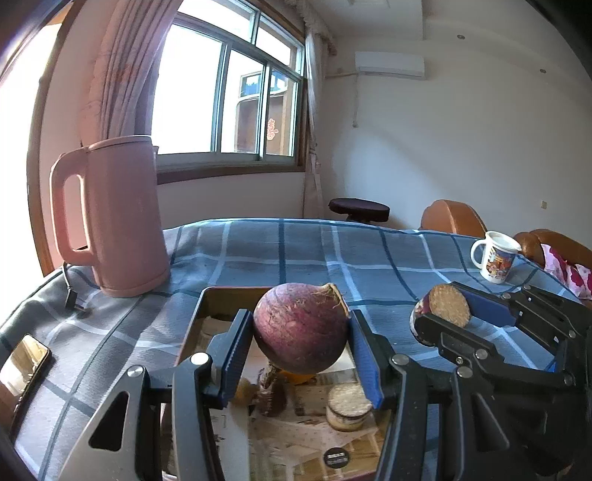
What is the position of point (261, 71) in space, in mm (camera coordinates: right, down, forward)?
(-298, -1480, 1575)

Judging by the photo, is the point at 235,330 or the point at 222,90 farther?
the point at 222,90

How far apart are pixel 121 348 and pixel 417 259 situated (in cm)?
51.3

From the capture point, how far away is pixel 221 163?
56.32 inches

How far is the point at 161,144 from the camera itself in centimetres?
101.5

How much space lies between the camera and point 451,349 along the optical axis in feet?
0.289

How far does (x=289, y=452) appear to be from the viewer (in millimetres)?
109

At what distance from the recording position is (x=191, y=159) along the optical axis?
1203mm

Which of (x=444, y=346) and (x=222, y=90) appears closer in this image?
(x=444, y=346)

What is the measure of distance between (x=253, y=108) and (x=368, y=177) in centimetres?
147.5

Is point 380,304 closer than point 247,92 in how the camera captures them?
Yes

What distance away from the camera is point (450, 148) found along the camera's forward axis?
1.923 metres

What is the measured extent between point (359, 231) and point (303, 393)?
1.130ft

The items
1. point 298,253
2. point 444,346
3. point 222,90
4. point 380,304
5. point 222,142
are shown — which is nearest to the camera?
point 444,346

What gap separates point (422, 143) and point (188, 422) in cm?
271.0

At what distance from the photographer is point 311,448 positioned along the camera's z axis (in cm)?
11.2

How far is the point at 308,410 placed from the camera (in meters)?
0.146

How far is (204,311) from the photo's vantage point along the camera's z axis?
223 millimetres

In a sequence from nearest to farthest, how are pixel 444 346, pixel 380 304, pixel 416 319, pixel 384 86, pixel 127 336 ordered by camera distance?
pixel 444 346 < pixel 416 319 < pixel 127 336 < pixel 380 304 < pixel 384 86

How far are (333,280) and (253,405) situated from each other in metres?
0.238

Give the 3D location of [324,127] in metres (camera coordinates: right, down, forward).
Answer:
(0.335, -1.368, 2.521)

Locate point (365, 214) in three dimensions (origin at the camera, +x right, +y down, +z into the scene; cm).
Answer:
(66.4, -25.0, 210.9)

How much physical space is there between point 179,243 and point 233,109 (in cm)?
146.2
